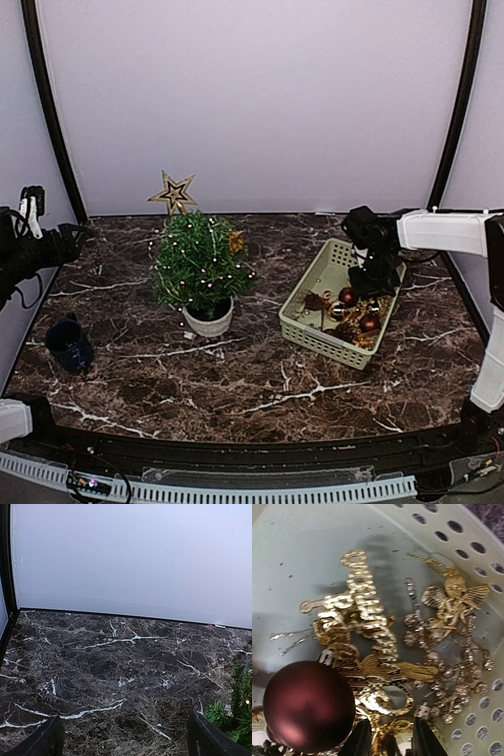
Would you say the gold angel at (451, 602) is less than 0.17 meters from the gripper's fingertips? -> yes
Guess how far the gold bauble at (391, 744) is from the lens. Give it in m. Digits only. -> 0.100
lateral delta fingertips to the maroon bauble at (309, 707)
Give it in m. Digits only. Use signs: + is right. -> -0.035
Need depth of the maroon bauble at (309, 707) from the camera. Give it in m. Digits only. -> 0.074
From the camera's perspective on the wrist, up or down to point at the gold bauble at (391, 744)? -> down
